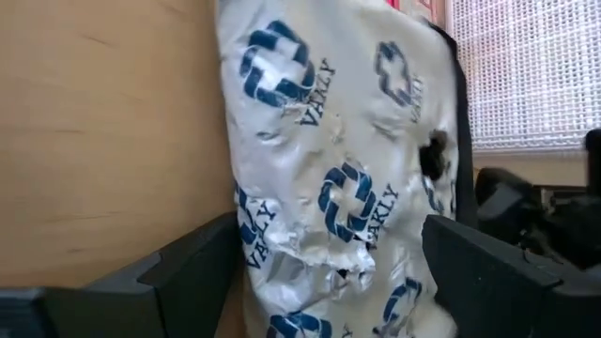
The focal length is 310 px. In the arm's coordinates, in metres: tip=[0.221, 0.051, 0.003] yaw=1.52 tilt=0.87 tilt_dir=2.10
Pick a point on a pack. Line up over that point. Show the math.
Pack: at (339, 161)
Going straight down, the gripper lands at: (331, 225)
Gap right in the picture ~ -0.012 m (measured parallel to the ground, though from here the point appears right of the landing spot)
Gap up in the picture ~ 0.021 m
Picture right, in the arm's axes = (cos(yaw), sin(yaw)) = (cos(1.52), sin(1.52)) = (0.051, 0.999)
Picture up, in the arm's axes = (-sin(yaw), cos(yaw)) = (-0.999, 0.051)
Move = gap right * picture right + gap up * picture up = -0.012 * (0.051, 0.999) + 0.021 * (-0.999, 0.051) = (-0.022, -0.011) m
Goal = tip + move = (0.221, 0.051) + (-0.022, -0.011) = (0.199, 0.040) m
Distance to move = sqrt((-0.022)**2 + (-0.011)**2) = 0.025 m
Lined up to begin with (within 0.02 m)? 0.025 >= 0.02, so no
